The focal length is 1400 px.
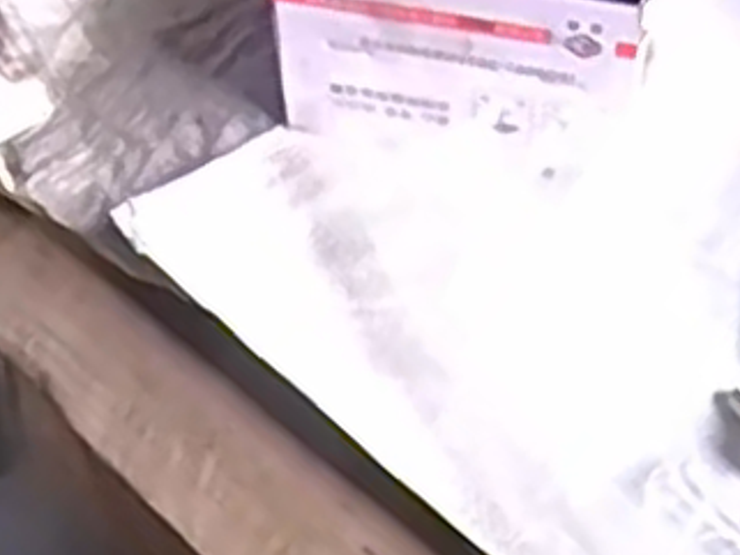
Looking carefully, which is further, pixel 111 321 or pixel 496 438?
pixel 111 321

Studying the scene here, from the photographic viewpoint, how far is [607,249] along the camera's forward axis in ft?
1.559

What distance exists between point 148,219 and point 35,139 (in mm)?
128

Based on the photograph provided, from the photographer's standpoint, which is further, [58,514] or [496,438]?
[58,514]

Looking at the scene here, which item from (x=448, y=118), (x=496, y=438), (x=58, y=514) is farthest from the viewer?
(x=58, y=514)

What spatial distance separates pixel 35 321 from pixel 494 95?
193mm

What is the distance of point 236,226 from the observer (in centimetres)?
48.2

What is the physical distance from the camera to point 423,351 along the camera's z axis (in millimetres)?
465

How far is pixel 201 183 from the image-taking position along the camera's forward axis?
1.642 feet

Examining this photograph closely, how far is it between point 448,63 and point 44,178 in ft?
0.572

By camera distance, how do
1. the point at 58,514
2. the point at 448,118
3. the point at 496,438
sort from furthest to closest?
the point at 58,514 > the point at 448,118 > the point at 496,438

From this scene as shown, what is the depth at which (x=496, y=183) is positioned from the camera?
48.4 cm

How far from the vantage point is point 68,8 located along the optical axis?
24.03 inches

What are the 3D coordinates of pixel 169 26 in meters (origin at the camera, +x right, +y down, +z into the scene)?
(-0.084, -0.105, 0.592)

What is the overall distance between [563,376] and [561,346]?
1.1 cm

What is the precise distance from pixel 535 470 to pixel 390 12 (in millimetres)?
157

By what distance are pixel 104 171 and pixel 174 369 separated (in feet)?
0.307

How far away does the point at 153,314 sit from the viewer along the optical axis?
51.1cm

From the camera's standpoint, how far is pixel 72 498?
2.311 ft

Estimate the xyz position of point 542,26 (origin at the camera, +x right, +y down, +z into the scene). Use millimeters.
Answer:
(56, -81, 448)

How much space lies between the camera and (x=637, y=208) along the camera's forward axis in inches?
18.93

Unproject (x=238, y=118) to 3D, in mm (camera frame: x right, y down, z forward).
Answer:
(-49, -60, 529)

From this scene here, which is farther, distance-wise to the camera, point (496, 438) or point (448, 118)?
point (448, 118)
